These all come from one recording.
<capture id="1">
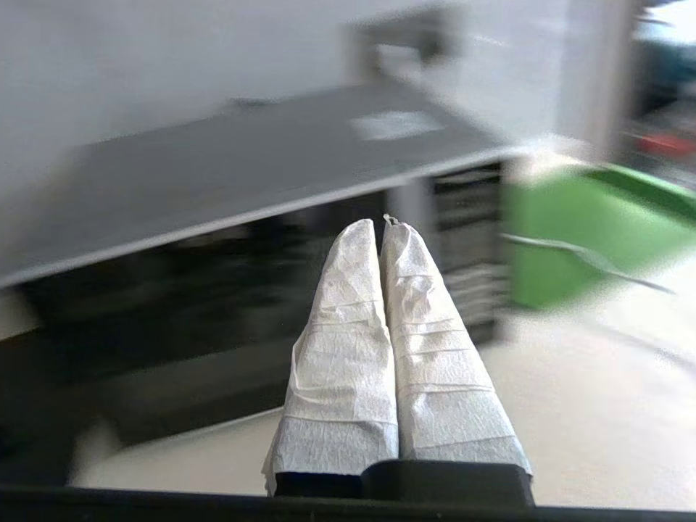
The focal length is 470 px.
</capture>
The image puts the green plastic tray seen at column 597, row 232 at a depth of 83.5 cm.
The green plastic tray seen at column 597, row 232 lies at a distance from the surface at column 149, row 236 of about 75.1 cm.
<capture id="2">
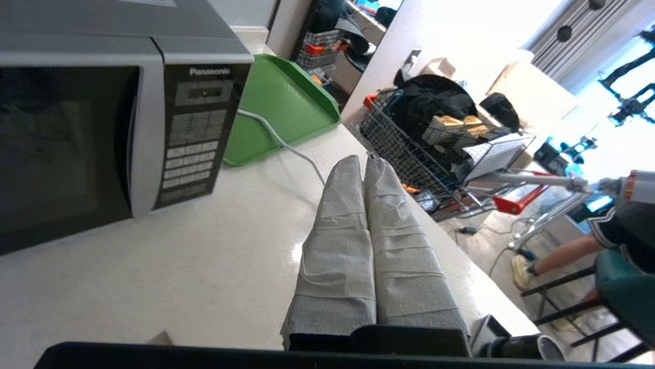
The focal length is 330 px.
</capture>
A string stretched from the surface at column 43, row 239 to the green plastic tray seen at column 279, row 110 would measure 58.5 cm.
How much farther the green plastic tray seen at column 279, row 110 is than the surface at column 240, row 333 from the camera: 40.1 cm.
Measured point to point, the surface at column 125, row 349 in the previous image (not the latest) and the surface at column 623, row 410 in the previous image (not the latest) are 55.8 cm apart.
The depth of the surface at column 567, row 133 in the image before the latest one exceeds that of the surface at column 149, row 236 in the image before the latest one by 63.6 cm.
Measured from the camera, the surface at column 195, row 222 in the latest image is 55.2 cm away.
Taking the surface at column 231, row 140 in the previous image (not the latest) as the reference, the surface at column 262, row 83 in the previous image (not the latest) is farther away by 23.1 cm.
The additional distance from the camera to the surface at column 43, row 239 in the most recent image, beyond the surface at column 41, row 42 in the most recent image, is 14.1 cm.
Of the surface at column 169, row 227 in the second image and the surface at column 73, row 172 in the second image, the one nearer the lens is the surface at column 73, row 172 in the second image.
